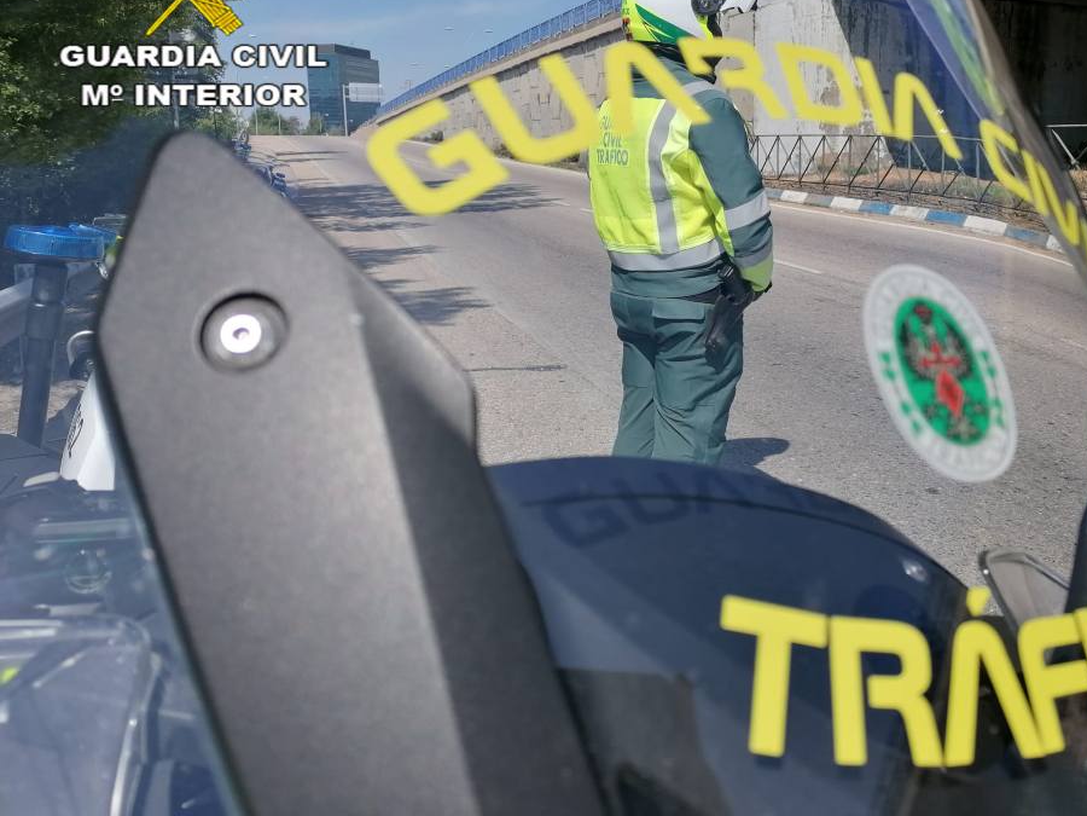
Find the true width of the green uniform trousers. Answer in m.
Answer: 0.44 m
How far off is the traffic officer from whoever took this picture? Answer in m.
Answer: 4.10 m
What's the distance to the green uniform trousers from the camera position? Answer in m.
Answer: 4.27 m
